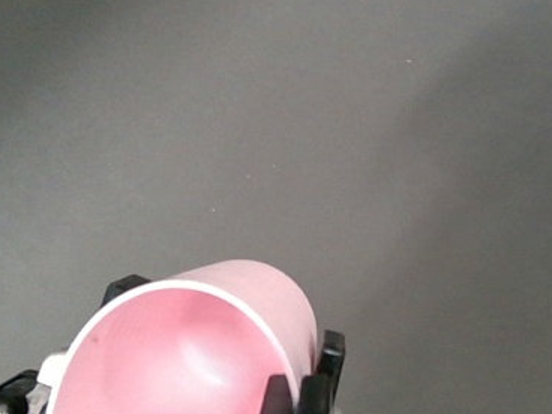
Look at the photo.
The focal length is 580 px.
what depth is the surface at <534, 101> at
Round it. ~47 centimeters
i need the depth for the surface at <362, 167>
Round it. ~49 centimeters
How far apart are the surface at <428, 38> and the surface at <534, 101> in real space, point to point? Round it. ~11 centimeters
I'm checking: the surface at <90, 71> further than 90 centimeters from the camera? no
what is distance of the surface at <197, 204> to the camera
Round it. ~51 centimeters
